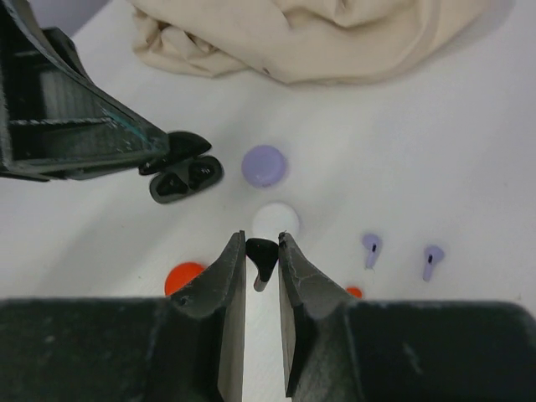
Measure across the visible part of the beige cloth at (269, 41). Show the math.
Physical span ≈ 41.5 cm
Endpoints: (135, 41), (446, 41)
Apparent span = 446 − 135 = 311 px
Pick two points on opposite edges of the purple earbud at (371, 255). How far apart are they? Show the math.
Physical span ≈ 3.2 cm
Endpoints: (371, 234), (371, 267)
Apparent span = 267 − 234 = 33 px
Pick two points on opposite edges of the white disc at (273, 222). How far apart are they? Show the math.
Physical span ≈ 4.7 cm
Endpoints: (253, 222), (299, 222)
Apparent span = 299 − 253 = 46 px
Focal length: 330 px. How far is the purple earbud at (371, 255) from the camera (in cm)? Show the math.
Depth = focal length × physical span / apparent span = 330 × 3.2 / 33 = 32.0 cm
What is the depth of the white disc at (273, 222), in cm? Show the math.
Depth = focal length × physical span / apparent span = 330 × 4.7 / 46 = 33.7 cm
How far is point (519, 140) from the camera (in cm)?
32.7
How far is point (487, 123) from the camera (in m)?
0.34
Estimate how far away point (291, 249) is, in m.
0.12
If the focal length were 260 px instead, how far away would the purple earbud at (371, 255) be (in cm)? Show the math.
Depth = focal length × physical span / apparent span = 260 × 3.2 / 33 = 25.2 cm
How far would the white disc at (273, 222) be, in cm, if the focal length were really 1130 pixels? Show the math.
Depth = focal length × physical span / apparent span = 1130 × 4.7 / 46 = 115.5 cm
